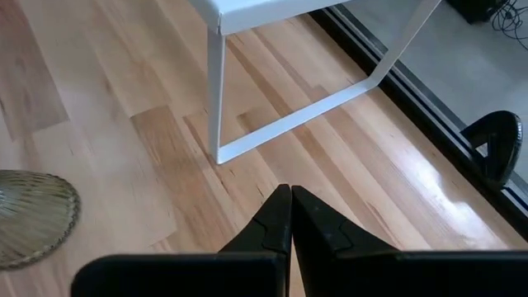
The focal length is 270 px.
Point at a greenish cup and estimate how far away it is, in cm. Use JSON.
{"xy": [34, 216], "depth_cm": 17.4}
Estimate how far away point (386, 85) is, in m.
0.327
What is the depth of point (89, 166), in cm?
22.4
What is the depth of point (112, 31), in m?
0.299
